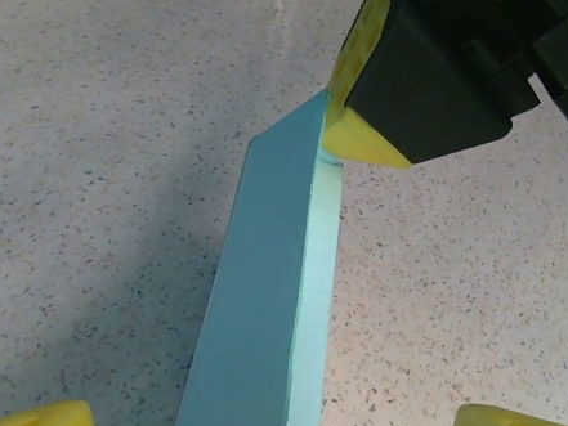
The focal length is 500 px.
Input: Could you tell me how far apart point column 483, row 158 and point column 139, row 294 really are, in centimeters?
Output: Around 29.8 cm.
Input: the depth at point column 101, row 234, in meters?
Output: Maybe 0.287 m.
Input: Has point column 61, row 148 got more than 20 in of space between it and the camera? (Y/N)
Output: N
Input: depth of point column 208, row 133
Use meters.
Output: 0.362 m.
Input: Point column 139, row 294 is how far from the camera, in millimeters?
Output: 269 mm, roughly.
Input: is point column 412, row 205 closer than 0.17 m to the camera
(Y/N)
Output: N
